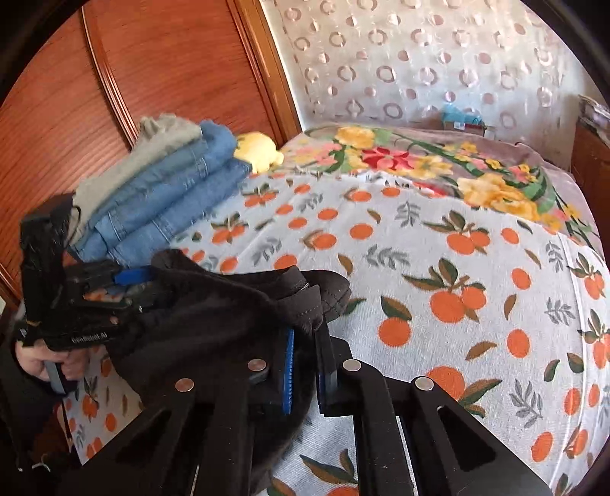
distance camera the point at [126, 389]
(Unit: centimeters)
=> ~14.5 centimeters.
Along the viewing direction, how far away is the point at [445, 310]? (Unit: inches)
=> ~5.3 inches.
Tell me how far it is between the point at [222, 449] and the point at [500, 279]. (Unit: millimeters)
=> ~189 millimeters.
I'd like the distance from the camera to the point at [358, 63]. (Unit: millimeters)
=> ~1264 millimeters.
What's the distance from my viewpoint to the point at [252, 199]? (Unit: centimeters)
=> ~29.6 centimeters.
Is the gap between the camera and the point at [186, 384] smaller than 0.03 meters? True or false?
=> False.
